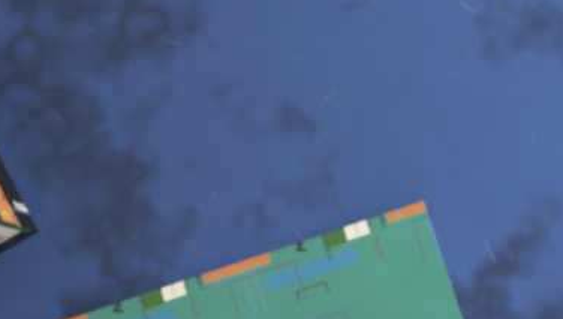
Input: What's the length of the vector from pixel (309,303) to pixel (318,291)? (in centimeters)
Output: 0.5cm
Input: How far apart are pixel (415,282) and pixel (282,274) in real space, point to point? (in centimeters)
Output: 4.5cm
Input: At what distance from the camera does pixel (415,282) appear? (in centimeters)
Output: 40.8cm
